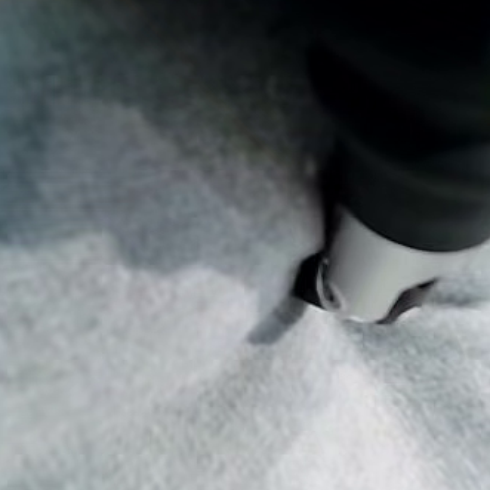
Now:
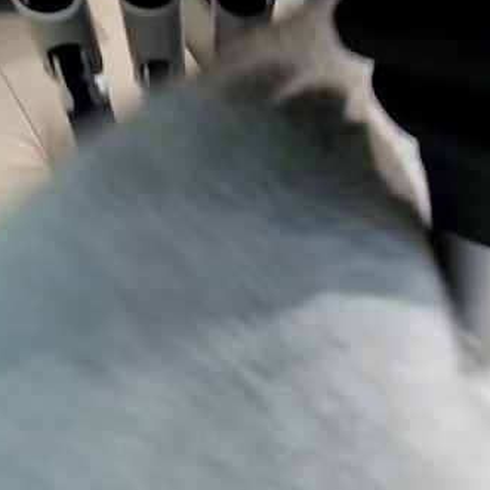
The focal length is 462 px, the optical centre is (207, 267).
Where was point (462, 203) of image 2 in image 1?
on the gripper
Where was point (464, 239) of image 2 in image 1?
on the gripper
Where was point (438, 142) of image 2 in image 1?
on the gripper
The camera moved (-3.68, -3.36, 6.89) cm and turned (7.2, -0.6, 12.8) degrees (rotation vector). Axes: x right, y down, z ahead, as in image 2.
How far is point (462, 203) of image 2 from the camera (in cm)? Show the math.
In image 1: it moves with the camera, so can't triangulate
Depth by eye ≈ 7.6 cm
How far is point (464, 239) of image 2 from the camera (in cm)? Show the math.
In image 1: it moves with the camera, so can't triangulate
Depth by eye ≈ 8.3 cm
